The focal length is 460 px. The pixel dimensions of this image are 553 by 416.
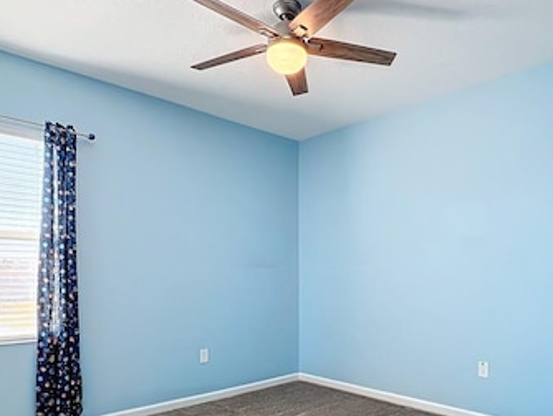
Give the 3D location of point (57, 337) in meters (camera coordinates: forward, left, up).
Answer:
(3.16, 1.50, -0.91)

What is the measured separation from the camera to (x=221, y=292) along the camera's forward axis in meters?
4.22

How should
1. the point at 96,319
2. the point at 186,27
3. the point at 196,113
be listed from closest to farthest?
the point at 186,27
the point at 96,319
the point at 196,113

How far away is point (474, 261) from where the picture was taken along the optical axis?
11.2ft

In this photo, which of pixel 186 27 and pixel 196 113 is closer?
pixel 186 27

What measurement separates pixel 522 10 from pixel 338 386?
3347 mm

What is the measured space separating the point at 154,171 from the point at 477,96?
2622mm

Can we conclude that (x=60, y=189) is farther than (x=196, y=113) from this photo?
No

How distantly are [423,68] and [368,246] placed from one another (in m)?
1.60

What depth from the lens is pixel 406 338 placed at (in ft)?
12.4

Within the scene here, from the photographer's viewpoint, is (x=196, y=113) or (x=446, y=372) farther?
(x=196, y=113)

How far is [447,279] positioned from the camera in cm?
355

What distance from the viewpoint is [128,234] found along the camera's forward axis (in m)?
3.71

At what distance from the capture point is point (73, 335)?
10.6 feet

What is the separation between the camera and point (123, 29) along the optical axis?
300cm

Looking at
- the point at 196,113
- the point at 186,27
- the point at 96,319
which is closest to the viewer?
the point at 186,27

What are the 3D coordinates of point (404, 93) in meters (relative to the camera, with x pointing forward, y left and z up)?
(3.77, -1.04, 0.87)

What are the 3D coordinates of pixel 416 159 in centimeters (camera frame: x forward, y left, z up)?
(394, -121, 38)

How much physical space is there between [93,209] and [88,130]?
0.59 meters

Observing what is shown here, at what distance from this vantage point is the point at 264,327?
176 inches

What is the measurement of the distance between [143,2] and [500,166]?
2575 mm

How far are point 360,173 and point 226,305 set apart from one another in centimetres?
178

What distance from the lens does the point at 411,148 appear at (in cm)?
399
